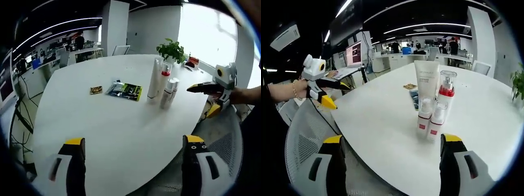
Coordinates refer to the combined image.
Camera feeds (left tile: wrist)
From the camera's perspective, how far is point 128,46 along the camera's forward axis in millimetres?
1335

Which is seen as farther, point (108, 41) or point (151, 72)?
point (108, 41)

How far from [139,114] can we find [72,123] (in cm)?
24.7

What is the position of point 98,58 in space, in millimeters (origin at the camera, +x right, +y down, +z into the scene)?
(-436, -508, 979)

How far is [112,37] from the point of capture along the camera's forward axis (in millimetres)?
2284

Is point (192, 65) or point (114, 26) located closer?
point (192, 65)

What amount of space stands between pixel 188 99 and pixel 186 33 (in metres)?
2.449

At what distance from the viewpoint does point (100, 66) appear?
69.9 centimetres

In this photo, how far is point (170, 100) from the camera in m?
0.315

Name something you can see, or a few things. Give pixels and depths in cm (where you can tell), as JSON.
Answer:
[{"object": "mesh chair", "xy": [228, 138]}, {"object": "white table", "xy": [106, 130], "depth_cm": 24.5}]

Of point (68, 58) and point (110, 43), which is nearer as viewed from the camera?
point (68, 58)

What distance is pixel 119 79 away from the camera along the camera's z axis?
1.673ft

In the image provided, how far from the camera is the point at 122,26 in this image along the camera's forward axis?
2.220 m

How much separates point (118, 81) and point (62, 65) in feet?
5.965

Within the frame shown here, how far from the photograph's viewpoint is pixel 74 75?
0.549m

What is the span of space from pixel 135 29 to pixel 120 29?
0.839 metres

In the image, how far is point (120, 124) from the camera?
26.8 centimetres

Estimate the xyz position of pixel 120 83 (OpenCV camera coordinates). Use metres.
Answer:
(-0.066, -0.076, 0.466)
